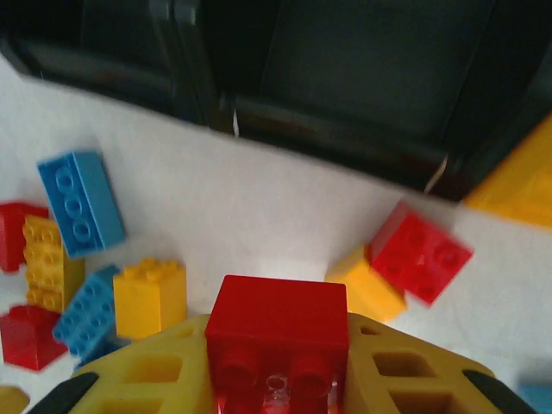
Input: Looking from the camera, how much further away is the black bins @ x=345, y=78 than the yellow bin @ x=517, y=185 (centimetres)? Round it.
Output: By about 5 cm.
Input: Looking from the camera, how much further away is the table @ x=259, y=207 than the point at x=176, y=113 (centimetres)? Round it.
Output: By about 4 cm.
Input: Looking from the camera, how much further away is the point at x=516, y=380 than the red brick @ x=276, y=315 (centimetres)? Round it.
Output: By about 11 cm.
Input: Looking from the camera, how much further away is the point at x=17, y=290 than the point at x=375, y=38 (centimetres)? Round it.
Output: By about 10 cm.
Input: Distance from the yellow bin @ x=517, y=185 to the table @ x=259, y=207 (centimetres)? Round it.
Output: Close to 13 cm.
Input: What distance separates the red brick @ x=276, y=315 from the black bins @ x=345, y=78 (centimetres)? Round it.
Output: About 14 cm apart.
